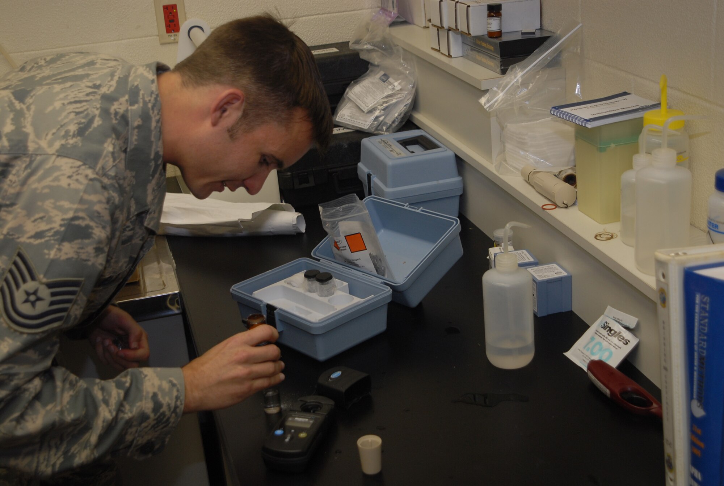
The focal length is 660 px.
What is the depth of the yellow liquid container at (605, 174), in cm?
125.4
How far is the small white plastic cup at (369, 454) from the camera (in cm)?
96.9
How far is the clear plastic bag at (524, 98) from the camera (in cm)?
155.5
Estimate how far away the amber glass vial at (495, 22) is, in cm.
163.1
